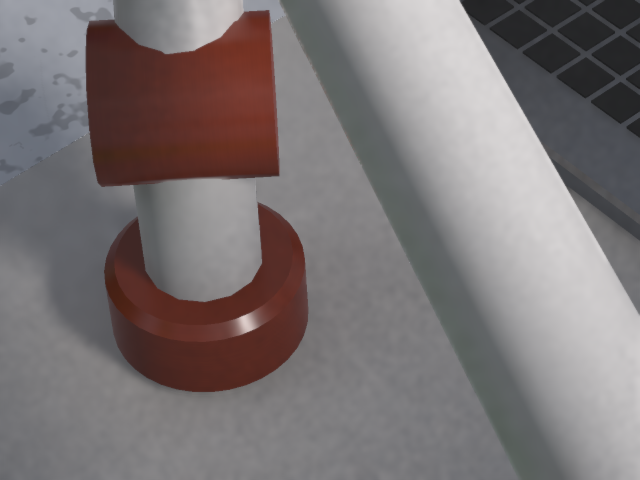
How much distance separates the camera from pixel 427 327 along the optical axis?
78.7cm

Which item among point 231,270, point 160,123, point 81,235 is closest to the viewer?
point 160,123

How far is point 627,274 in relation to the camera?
0.801 m

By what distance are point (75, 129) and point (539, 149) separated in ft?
1.215

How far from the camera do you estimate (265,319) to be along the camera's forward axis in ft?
2.463

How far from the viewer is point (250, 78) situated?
68.5 cm

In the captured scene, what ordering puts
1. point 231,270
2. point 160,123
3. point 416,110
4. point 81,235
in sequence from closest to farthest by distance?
point 416,110 → point 160,123 → point 231,270 → point 81,235

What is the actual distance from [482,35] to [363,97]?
346 mm

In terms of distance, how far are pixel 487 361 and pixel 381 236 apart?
1.081 ft

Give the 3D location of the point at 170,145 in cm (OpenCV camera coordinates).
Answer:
(-4.7, -3.0, 69.1)

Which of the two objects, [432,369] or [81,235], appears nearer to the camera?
[432,369]

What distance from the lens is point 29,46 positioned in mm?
899

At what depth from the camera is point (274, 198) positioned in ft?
2.737

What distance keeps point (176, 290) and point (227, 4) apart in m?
0.110

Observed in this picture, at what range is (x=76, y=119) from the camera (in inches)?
34.17

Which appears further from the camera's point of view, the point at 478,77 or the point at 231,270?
the point at 231,270

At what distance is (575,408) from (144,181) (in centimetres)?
26.6

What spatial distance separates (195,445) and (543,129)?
18.8 cm

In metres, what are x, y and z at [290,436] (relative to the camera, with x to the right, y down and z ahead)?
(-0.010, 0.067, 0.756)

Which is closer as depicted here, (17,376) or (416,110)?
(416,110)

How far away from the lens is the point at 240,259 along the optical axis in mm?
747

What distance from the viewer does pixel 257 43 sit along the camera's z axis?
68.9cm

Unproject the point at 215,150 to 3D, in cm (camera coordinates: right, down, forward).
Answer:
(-3.3, -2.8, 69.2)
